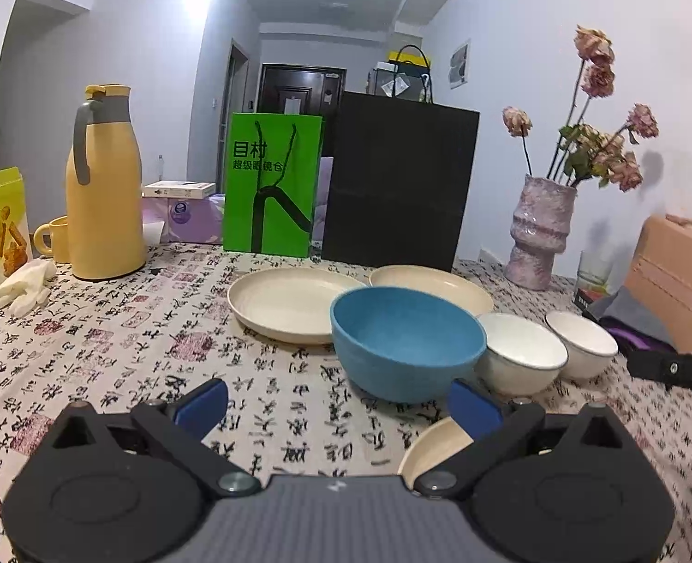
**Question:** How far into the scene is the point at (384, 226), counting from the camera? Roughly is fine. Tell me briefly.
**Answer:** Estimated at 65 cm.

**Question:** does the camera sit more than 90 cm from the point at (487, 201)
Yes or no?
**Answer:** yes

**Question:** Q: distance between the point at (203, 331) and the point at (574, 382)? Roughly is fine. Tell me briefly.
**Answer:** Best guess: 48 cm.

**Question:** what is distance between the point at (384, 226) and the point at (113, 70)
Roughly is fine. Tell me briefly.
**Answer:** Roughly 321 cm in a straight line.

